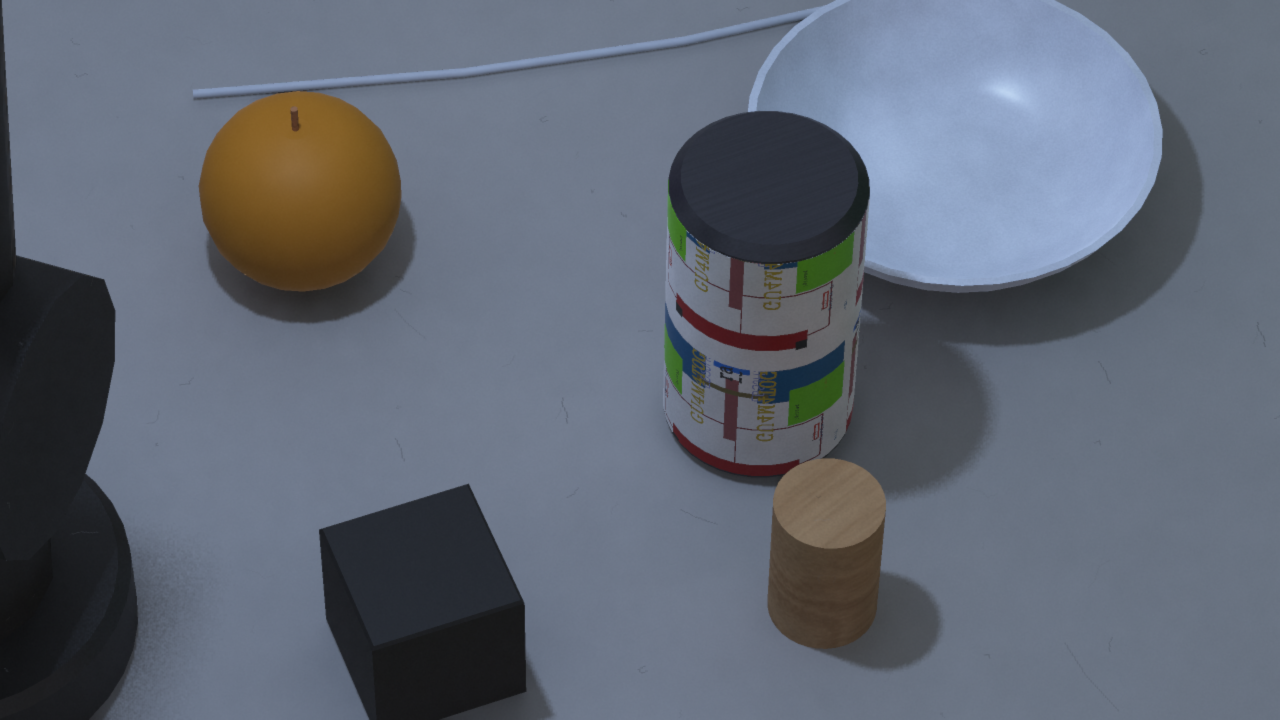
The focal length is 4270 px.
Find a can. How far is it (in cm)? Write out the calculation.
Pixel: (763, 291)
Edges: (666, 291), (861, 296)
Span in pixels = sqrt((861 - 666)**2 + (296 - 291)**2) = 195 px
True span ~ 6.5 cm
Depth = focal length * true span / span in pixels = 4270 * 6.5 / 195 = 142.3 cm
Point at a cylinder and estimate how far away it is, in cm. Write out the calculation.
Pixel: (825, 553)
Edges: (770, 550), (881, 557)
Span in pixels = sqrt((881 - 770)**2 + (557 - 550)**2) = 111 px
True span ~ 3.6 cm
Depth = focal length * true span / span in pixels = 4270 * 3.6 / 111 = 138.5 cm
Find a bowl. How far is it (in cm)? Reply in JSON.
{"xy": [975, 132], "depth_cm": 156.3}
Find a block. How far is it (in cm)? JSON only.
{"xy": [424, 608], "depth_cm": 136.6}
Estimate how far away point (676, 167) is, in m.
1.40
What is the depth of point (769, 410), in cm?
143.3
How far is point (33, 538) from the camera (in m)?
1.32
